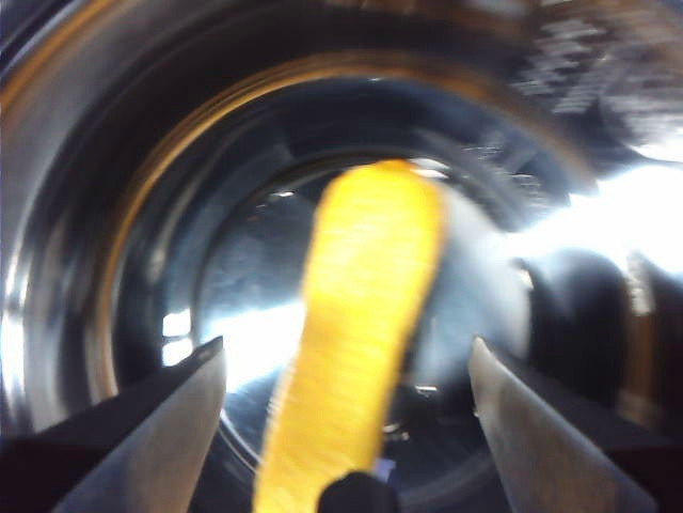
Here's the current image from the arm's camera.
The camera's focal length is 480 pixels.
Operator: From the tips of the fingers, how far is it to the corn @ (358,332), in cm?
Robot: 0.5
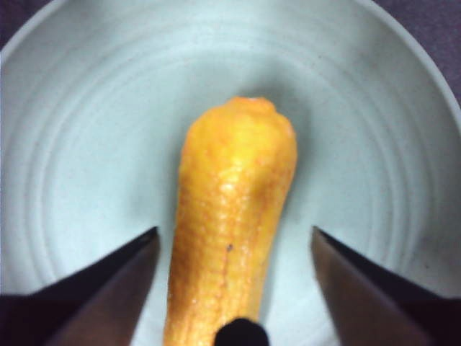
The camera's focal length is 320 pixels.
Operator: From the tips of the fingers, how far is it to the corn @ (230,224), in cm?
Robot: 2.4
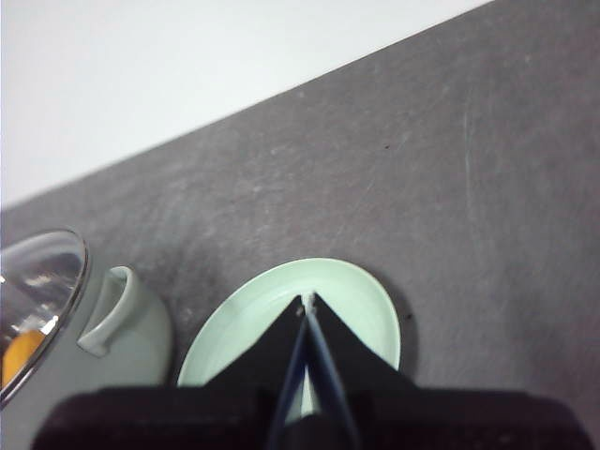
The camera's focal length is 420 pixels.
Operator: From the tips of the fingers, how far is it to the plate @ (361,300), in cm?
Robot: 24.3
